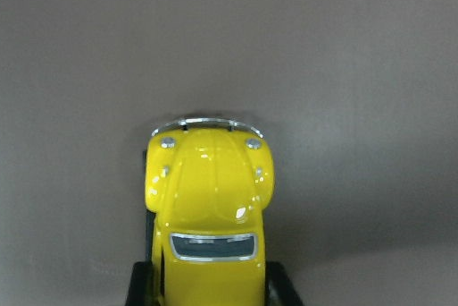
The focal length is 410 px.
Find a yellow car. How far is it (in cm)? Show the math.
Position in the image: (209, 185)
Endpoints: (153, 234), (263, 234)
Apparent span = 263 − 153 = 110 px
True span ≈ 3.9 cm
Distance = focal length × true span / apparent span = 410 × 3.9 / 110 = 14.5 cm
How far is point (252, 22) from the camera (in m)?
0.162
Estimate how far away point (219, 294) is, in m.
0.137
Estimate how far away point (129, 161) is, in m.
0.166
